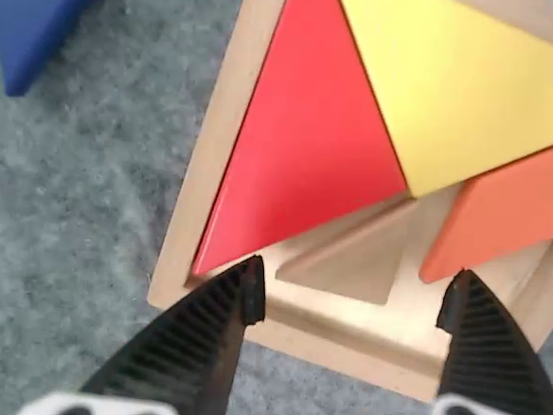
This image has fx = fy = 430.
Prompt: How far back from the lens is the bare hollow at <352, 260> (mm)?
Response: I'd say 130 millimetres.

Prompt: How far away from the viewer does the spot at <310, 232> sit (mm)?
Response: 132 millimetres or so.

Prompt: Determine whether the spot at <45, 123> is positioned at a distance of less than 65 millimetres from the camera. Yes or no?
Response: No.

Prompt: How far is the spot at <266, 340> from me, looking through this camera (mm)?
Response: Looks like 138 millimetres.

